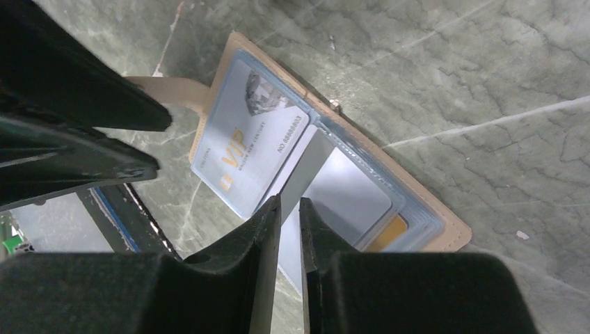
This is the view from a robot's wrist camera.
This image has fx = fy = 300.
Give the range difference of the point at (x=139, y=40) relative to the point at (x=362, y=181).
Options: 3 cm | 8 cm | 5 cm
8 cm
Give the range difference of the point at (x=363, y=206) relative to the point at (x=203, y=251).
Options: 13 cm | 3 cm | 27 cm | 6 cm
6 cm
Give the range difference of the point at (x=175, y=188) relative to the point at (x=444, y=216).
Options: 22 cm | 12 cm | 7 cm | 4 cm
12 cm
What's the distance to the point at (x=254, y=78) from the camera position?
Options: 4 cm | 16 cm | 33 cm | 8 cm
16 cm
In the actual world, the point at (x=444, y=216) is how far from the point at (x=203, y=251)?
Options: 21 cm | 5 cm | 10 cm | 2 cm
10 cm
